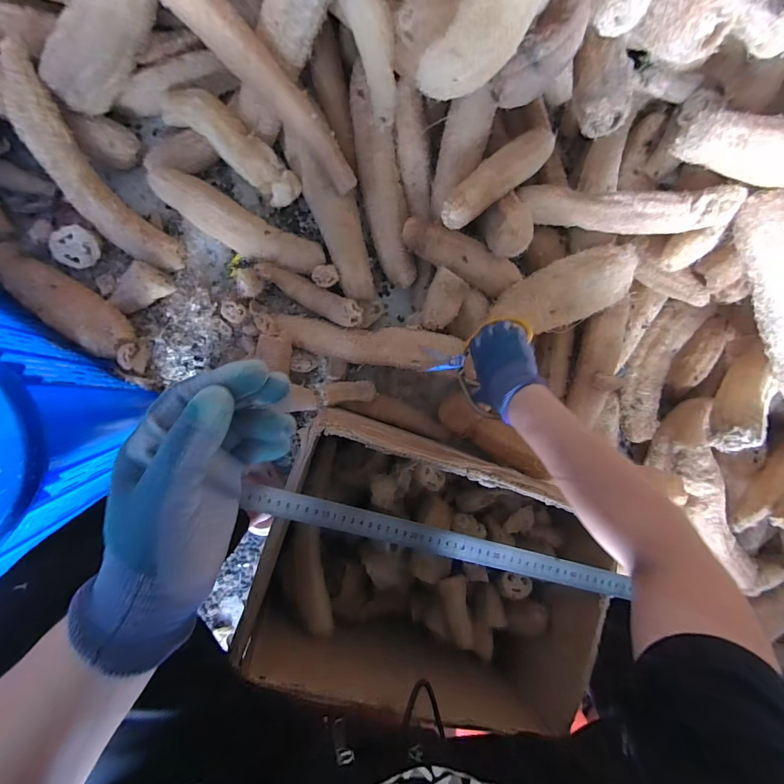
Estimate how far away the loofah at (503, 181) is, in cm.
58.9
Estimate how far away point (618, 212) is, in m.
0.566
